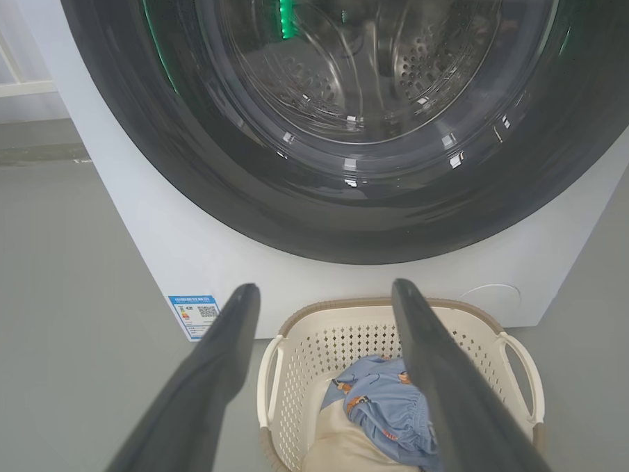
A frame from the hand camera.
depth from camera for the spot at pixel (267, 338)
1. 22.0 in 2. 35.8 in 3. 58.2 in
1
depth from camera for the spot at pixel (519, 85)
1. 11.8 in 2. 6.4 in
1
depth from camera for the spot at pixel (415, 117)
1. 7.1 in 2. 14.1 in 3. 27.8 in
2
